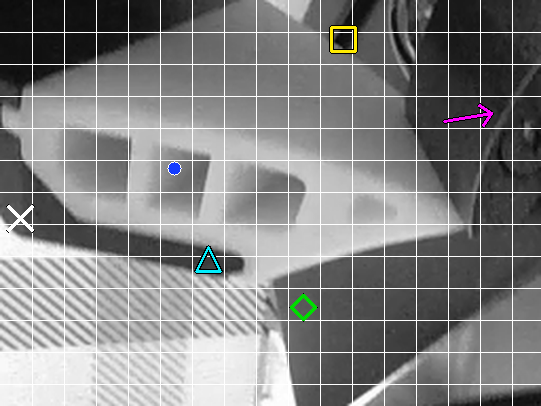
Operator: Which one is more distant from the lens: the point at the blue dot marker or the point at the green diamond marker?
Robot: the point at the green diamond marker
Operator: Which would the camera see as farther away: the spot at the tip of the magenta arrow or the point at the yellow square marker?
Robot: the point at the yellow square marker
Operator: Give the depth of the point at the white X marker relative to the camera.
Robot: 0.128 meters
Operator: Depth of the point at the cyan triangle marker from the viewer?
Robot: 0.124 meters
